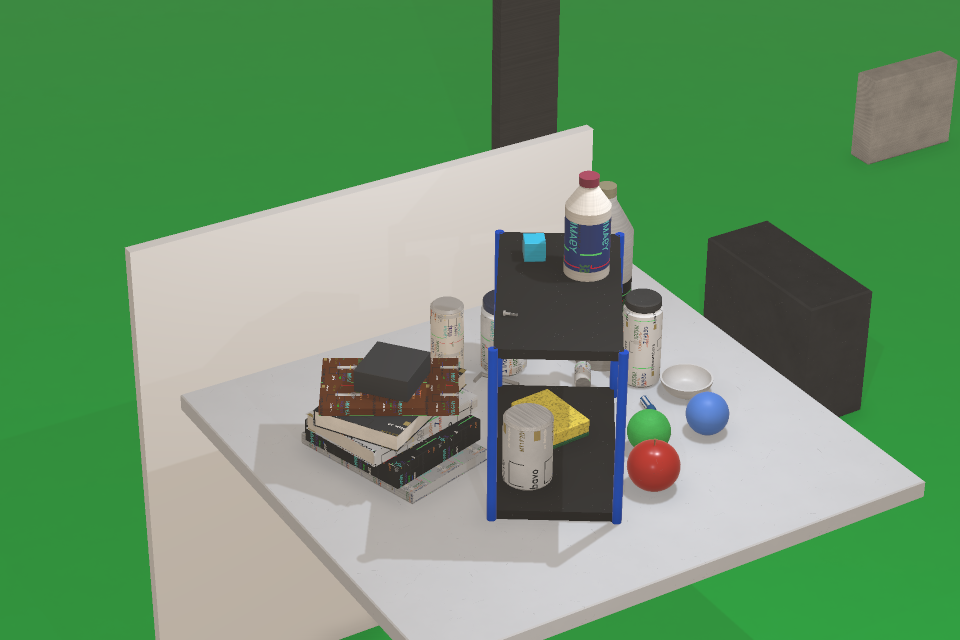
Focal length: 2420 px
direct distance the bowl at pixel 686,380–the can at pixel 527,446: 43 cm
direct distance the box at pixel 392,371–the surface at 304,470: 21 cm
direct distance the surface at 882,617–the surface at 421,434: 128 cm
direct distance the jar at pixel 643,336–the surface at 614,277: 25 cm
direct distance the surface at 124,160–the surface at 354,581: 289 cm
